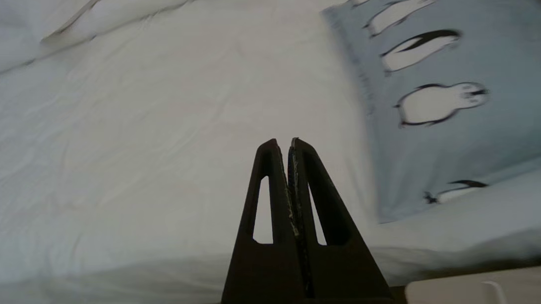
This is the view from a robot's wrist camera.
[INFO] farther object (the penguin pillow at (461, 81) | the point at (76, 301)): the point at (76, 301)
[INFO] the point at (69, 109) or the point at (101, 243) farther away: the point at (69, 109)
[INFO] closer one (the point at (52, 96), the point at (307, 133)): the point at (307, 133)
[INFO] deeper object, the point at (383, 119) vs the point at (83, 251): the point at (83, 251)
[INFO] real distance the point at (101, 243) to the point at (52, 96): 68.6 cm
